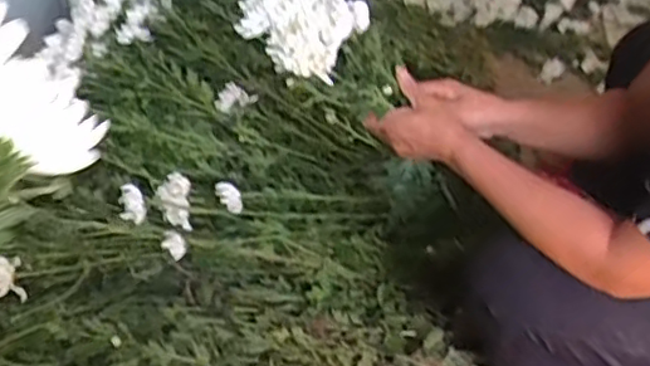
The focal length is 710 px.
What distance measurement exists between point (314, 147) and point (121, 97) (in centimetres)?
33.1

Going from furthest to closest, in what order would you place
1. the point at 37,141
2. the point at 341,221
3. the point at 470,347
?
1. the point at 341,221
2. the point at 470,347
3. the point at 37,141

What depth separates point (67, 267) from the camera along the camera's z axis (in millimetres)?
871

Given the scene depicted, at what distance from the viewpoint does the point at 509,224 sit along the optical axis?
29.15 inches

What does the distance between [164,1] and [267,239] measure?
1.661ft

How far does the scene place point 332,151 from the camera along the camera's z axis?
1.20 meters

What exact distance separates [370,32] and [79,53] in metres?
0.60

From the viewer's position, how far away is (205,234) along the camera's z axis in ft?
3.27

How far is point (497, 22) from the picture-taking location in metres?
2.19

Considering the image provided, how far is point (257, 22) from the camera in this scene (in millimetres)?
685

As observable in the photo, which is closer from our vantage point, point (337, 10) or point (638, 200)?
point (337, 10)

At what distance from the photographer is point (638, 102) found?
87.5 centimetres

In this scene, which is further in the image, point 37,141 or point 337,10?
point 337,10

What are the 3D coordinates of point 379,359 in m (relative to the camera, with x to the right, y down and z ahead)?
(0.068, 0.221, 0.905)

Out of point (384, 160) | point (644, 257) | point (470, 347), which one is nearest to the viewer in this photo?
point (644, 257)

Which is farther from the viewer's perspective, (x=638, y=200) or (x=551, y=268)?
(x=638, y=200)

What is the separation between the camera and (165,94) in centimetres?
117.8

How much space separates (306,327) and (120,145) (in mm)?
416

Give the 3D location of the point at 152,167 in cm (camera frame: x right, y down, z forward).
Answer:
(-25.9, -2.3, 106.3)

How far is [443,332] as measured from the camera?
3.169ft

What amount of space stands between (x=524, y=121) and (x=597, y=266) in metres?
0.24

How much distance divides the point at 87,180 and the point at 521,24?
157.3 centimetres

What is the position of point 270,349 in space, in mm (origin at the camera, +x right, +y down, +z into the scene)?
(-69, 211, 914)
